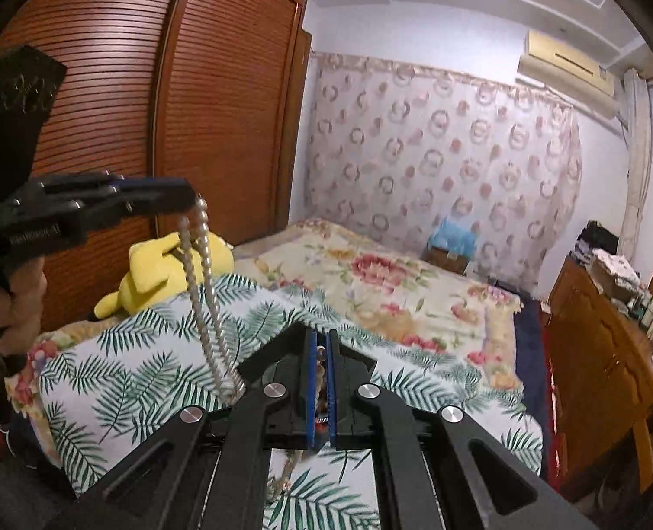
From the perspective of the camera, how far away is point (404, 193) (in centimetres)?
203.2

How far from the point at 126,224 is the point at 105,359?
0.671 m

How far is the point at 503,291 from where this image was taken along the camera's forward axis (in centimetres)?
122.6

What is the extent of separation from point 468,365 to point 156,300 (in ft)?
3.066

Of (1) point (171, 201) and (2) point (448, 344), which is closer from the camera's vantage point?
(1) point (171, 201)

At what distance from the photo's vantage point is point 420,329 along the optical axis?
0.910 meters

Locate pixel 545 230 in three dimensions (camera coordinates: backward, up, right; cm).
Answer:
(-150.7, 27.6, 167.1)

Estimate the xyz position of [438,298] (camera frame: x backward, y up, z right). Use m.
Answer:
(-1.129, -0.147, 0.506)

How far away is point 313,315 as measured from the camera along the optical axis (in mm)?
470

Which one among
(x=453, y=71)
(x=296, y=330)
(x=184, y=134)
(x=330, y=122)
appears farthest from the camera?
(x=330, y=122)

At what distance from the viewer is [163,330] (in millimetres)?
377

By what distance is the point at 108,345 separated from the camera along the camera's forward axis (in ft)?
1.027

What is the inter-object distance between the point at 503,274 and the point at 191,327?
7.047 feet

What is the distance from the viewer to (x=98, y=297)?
70.8 centimetres

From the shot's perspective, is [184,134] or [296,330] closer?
[296,330]

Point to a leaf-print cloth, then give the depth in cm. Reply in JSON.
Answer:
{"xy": [128, 379], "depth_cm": 27.5}

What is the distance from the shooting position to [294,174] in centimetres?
234.6

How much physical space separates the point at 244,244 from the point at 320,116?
5.106 feet
